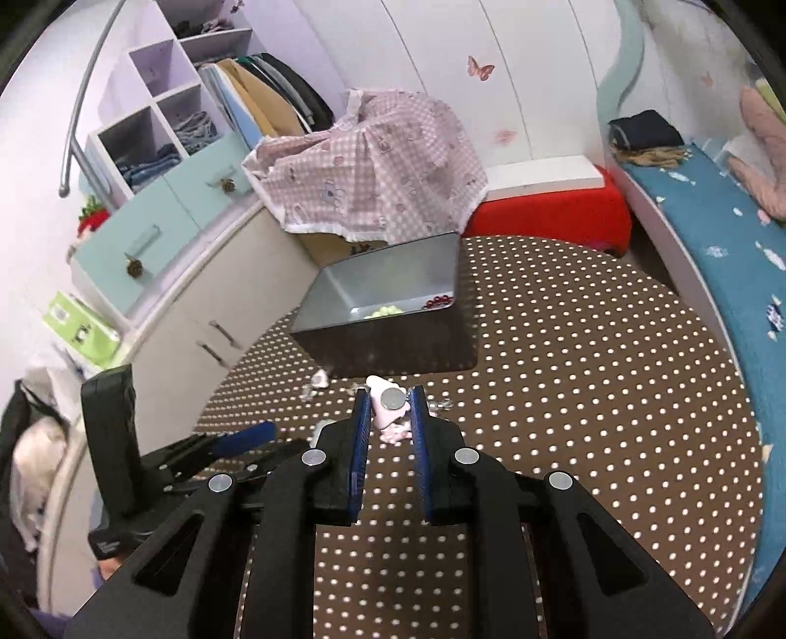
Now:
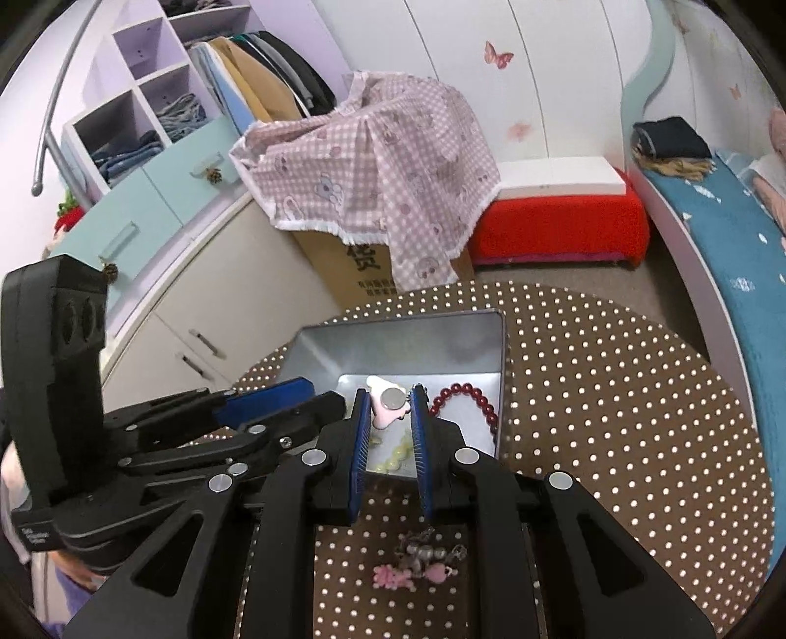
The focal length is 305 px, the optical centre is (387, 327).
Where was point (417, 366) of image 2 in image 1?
[409, 290]
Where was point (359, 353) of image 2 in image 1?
[367, 283]
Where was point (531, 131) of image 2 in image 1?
[515, 137]
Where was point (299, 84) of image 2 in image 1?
[300, 103]
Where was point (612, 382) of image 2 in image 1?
[554, 287]
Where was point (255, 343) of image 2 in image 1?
hidden
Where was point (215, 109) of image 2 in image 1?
[225, 126]
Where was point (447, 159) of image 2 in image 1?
[437, 165]
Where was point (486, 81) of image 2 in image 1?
[470, 92]
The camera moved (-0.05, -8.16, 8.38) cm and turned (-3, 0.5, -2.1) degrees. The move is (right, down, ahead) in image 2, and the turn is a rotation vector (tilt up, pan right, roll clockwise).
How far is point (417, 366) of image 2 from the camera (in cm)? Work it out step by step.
Match in image 1: (409, 290)
Lens distortion: small
With the camera's turn undone = (409, 290) rotated by (3, -0.5, 2.1) degrees = (408, 274)
Disparity in y = 274 − 366 = -92 px
Pixels from centre = 274 − 327 = -53 px
Depth = (focal length × move down − pixels from centre × move ahead) ÷ disparity = (305 × (-8.16) − (-53) × 8.38) ÷ (-92) = (-2488.8 − (-444.14)) ÷ (-92) = -2044.66 ÷ (-92) = 22.2 cm
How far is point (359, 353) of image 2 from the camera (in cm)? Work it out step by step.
Match in image 1: (367, 283)
Lens distortion: small
With the camera's turn undone = (367, 283) rotated by (3, -0.5, 2.1) degrees = (366, 266)
Disparity in y = 266 − 353 = -87 px
Pixels from centre = 266 − 327 = -61 px
Depth = (focal length × move down − pixels from centre × move ahead) ÷ disparity = (305 × (-8.16) − (-61) × 8.38) ÷ (-87) = (-2488.8 − (-511.18)) ÷ (-87) = -1977.62 ÷ (-87) = 22.7 cm
